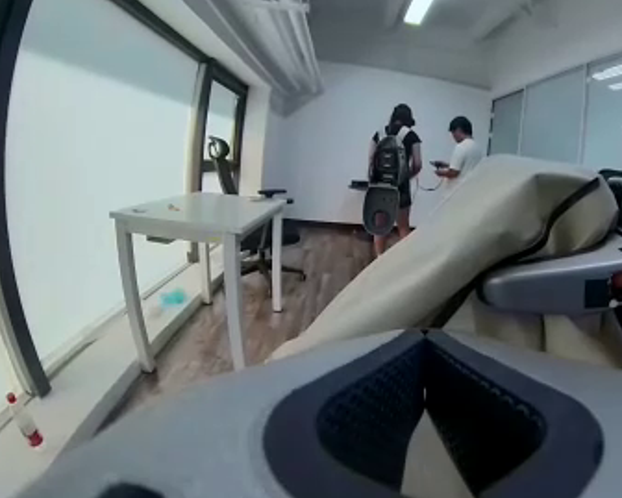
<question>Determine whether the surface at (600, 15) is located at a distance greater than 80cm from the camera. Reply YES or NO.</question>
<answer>YES.</answer>
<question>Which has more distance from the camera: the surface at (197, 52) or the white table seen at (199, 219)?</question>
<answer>The surface at (197, 52).</answer>
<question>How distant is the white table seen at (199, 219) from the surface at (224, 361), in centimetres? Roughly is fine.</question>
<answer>78cm.</answer>
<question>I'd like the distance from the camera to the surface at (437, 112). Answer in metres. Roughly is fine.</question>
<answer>3.69m.</answer>
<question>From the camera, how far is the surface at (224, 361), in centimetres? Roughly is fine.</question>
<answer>156cm.</answer>
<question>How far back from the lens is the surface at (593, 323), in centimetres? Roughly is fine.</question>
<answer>11cm.</answer>
